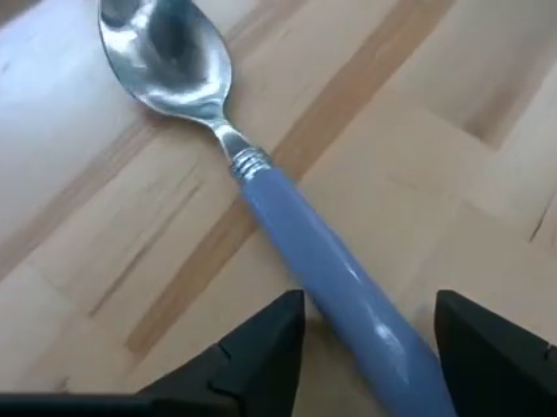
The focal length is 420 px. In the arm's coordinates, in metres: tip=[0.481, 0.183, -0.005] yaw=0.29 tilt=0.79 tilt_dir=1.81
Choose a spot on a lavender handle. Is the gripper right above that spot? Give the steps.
Lavender handle: pixel (307, 248)
Spot straight below the gripper: (375, 312)
Error right in the picture ≈ -0.019 m
Error up in the picture ≈ 0.015 m
Picture right, in the arm's axes = (cos(yaw), sin(yaw)) = (cos(0.29), sin(0.29)) = (0.958, 0.286)
Picture up, in the arm's axes = (-sin(yaw), cos(yaw)) = (-0.286, 0.958)
Move = error right · picture right + error up · picture up = -0.019 · (0.958, 0.286) + 0.015 · (-0.286, 0.958) = (-0.022, 0.009) m
New position = tip + move = (0.481, 0.183) + (-0.022, 0.009) = (0.459, 0.192) m
Distance to move = √((-0.022)² + 0.009²) = 0.024 m
Lined up (within 0.02 m)? 0.024 ≥ 0.02, so no
